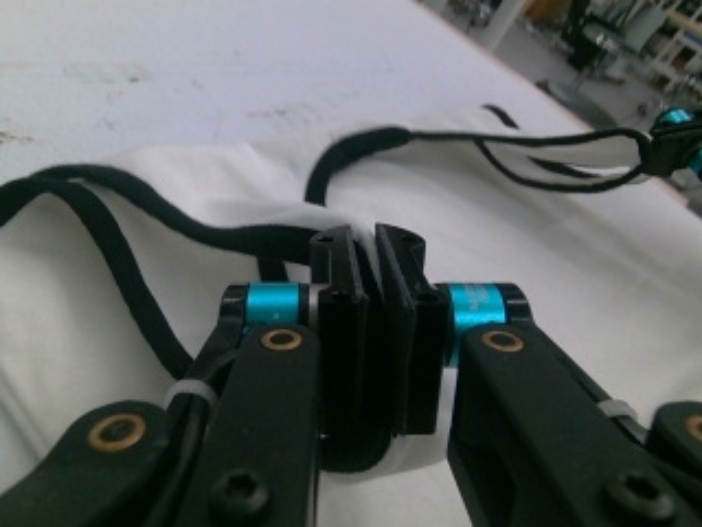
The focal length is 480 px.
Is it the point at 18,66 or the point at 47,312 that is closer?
the point at 47,312

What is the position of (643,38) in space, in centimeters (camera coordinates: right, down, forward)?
(218.7, -168.8, 369.2)

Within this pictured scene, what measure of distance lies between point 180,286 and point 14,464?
60 millimetres

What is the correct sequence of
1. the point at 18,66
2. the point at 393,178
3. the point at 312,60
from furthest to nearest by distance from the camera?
the point at 312,60 > the point at 393,178 > the point at 18,66

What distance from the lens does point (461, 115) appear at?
0.355 metres

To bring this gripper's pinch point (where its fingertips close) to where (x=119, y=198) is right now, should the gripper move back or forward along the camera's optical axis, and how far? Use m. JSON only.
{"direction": "forward", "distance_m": 0.030}

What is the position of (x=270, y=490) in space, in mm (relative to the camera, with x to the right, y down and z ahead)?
(-8, 22, 46)

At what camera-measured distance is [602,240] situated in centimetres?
31.7

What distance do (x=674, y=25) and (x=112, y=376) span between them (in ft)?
15.274

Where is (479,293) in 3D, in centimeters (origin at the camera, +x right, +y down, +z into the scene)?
(2.3, 0.5, 8.9)

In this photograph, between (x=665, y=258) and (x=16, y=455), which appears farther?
(x=665, y=258)

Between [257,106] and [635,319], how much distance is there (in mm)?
233

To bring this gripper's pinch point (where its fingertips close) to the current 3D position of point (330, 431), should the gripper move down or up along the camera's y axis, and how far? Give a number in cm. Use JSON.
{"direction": "down", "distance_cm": 2.3}

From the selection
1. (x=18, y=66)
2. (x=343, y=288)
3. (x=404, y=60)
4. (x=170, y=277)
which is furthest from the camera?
(x=404, y=60)

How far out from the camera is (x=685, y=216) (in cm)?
43.3

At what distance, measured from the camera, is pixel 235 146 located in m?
0.211

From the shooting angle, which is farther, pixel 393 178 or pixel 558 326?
pixel 393 178

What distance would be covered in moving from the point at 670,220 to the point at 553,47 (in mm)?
3706

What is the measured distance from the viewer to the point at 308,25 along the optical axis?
1.214 ft

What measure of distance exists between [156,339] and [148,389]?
0.49 inches

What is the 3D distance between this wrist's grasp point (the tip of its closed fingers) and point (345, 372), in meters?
0.033

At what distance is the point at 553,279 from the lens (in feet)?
0.842

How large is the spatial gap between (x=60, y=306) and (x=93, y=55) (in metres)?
0.163

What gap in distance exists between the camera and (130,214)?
0.144 m

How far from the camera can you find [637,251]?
1.090 ft

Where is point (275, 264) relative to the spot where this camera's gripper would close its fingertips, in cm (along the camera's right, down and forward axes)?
(-2.6, -0.7, 3.5)

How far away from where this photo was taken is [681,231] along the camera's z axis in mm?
399
